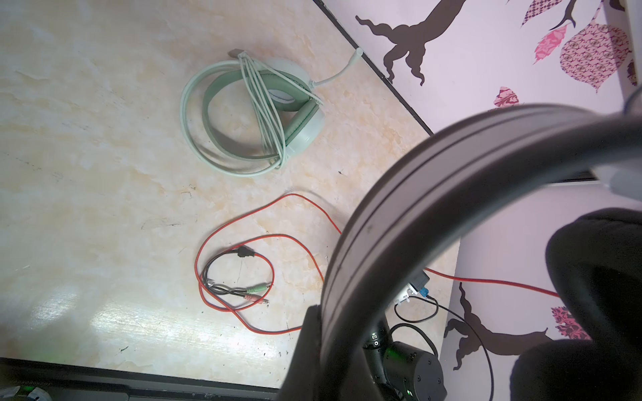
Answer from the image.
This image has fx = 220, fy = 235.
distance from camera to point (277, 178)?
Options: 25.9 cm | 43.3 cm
43.3 cm
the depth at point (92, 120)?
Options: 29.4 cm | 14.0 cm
29.4 cm
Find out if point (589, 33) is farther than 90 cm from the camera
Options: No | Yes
No
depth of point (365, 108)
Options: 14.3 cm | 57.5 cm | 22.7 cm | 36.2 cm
57.5 cm
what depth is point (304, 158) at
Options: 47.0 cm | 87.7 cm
47.0 cm
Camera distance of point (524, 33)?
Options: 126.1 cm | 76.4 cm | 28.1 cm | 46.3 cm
46.3 cm
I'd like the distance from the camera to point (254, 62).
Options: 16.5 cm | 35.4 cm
35.4 cm
